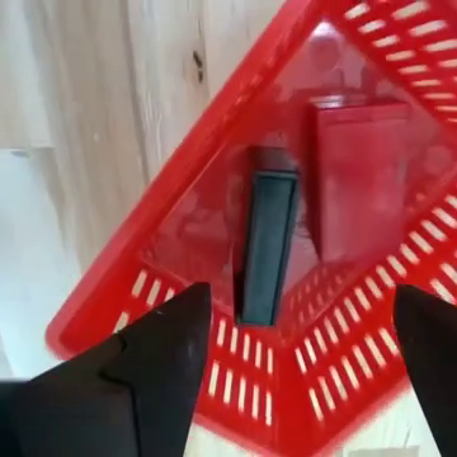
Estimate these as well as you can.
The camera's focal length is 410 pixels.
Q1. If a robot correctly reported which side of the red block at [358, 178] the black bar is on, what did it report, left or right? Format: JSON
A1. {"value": "left"}

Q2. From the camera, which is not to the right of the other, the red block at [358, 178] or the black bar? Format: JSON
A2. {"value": "the black bar"}

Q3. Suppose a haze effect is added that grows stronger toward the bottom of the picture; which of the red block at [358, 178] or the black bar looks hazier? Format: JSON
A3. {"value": "the black bar"}

